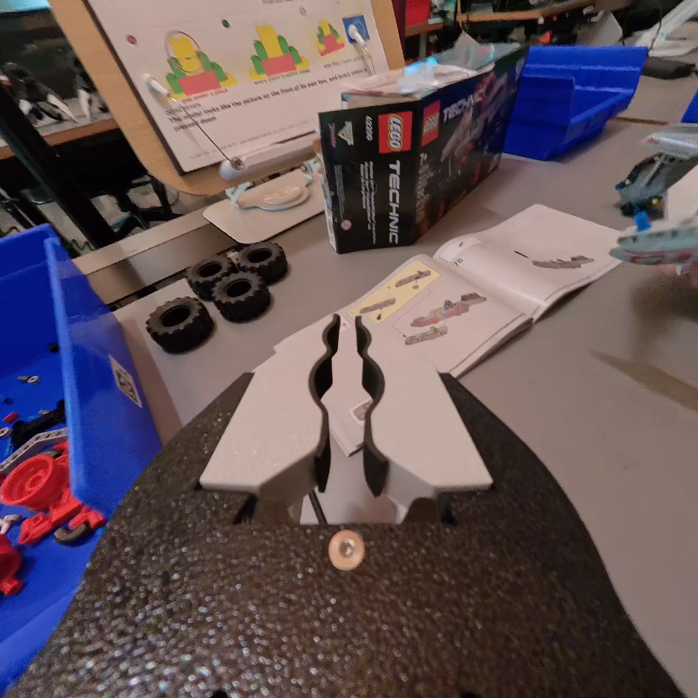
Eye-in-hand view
The estimated depth of pixel (7,325) from the camera is 26.9 cm.
The 3D distance between pixel (589,227) and pixel (537,37) comes to 328.2 cm.
The z-distance from the camera to pixel (589,227) is 33.9 cm.
Comparing pixel (320,169) with pixel (122,606), the object at greater depth is pixel (320,169).
The range from the camera to pixel (449,75) is 28.6 cm.
Pixel (122,606) and pixel (7,325) sit about 36.2 cm from each other.
Along the camera's viewing axis, pixel (375,165) is 29.0 cm out.
The camera is separated from pixel (537,37) by 231.7 cm.
